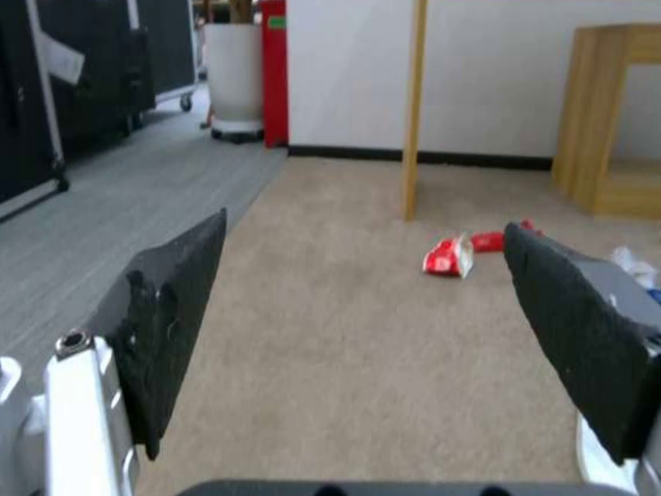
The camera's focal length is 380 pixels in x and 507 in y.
point (554,25) camera range:
1.58 m
camera-to-point (110,27) distance:
1.84 m
nearer of the carpet @ (327,343) and point (166,58):
the carpet @ (327,343)
range to point (390,308):
0.87 m
depth order point (256,187) vs point (472,367) - farther:
point (256,187)
